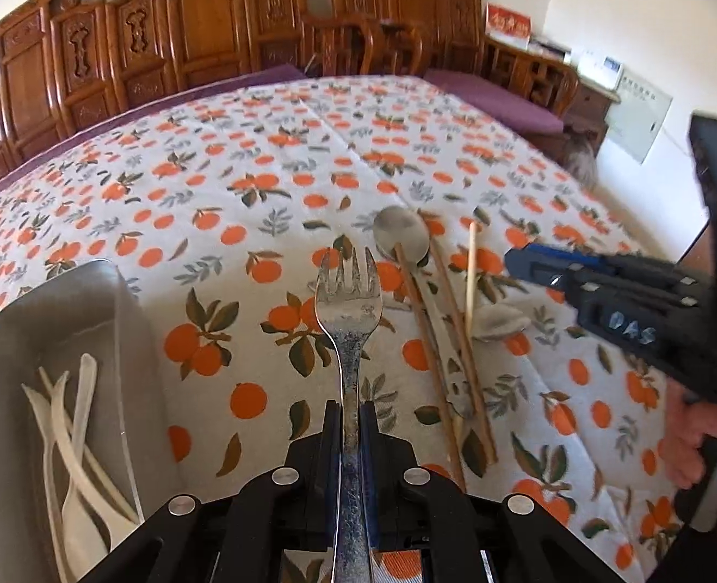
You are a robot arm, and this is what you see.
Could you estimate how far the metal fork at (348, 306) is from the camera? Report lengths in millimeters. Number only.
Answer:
139
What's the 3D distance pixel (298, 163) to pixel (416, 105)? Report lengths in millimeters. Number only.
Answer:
279
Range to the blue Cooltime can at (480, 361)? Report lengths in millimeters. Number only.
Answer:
not in this picture
